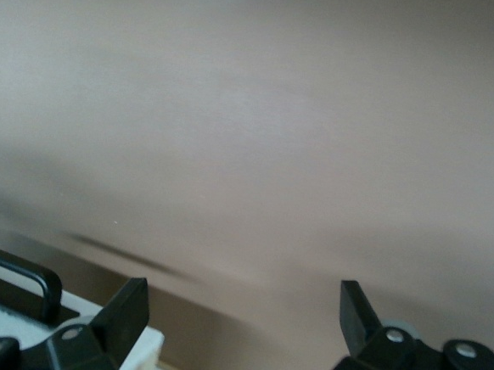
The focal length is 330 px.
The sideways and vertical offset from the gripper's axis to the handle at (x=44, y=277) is 6.5 in left and 1.5 in down.
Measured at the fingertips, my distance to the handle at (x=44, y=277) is 7.6 in.
